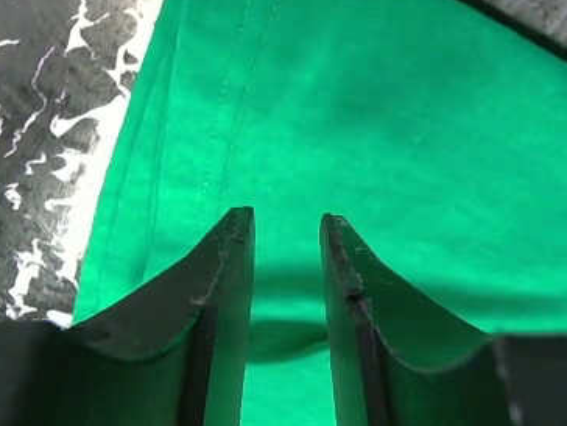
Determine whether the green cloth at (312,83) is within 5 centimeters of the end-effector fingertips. Yes.
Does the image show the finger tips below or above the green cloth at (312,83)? Below.
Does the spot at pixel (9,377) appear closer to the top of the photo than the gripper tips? No.
